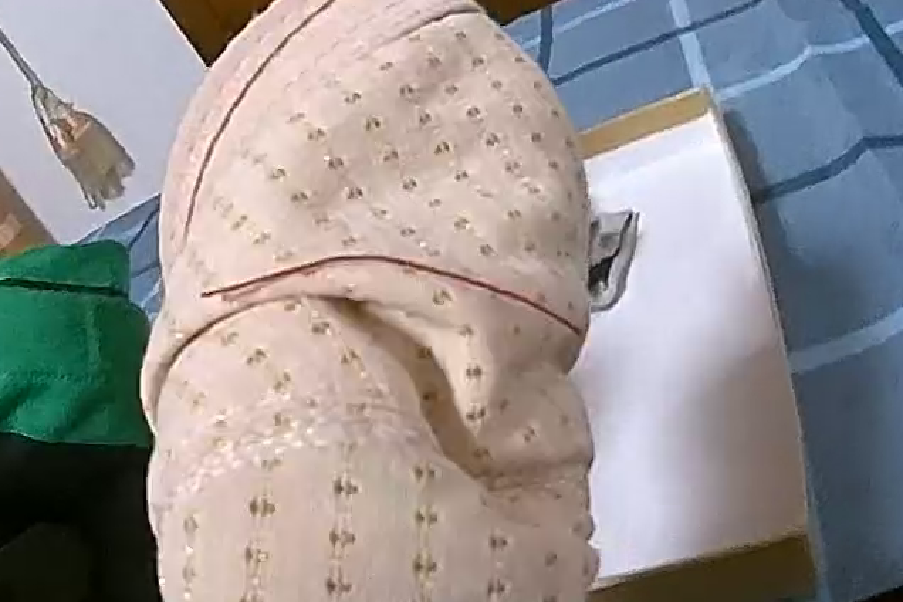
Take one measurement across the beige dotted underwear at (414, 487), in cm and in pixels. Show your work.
Physical size ≈ 4.8 cm
Edge pixels: (154, 511), (587, 472)
Size in pixels = √((587 - 154)² + (511 - 472)²) = 435 px
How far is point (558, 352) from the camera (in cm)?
10.0
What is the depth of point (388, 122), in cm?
10.3
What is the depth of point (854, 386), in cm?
24.8
